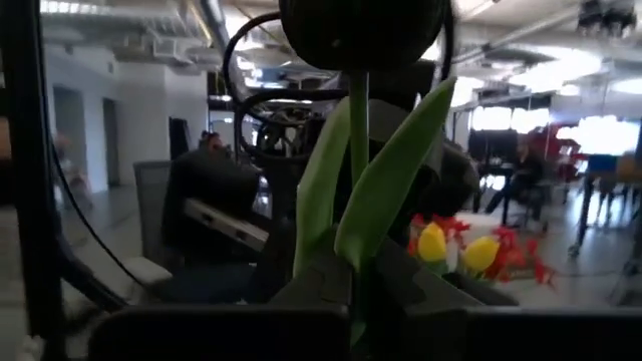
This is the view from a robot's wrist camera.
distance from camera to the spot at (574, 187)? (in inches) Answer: Looks like 168.5 inches.
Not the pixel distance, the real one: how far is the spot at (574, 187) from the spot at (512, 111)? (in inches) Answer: Close to 51.9 inches.
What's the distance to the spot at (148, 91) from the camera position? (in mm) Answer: That's 4928 millimeters.
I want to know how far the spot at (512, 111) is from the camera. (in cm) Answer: 475.9 centimeters or so.
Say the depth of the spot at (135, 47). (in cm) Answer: Maybe 474.6 centimeters.
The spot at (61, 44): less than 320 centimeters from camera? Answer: no
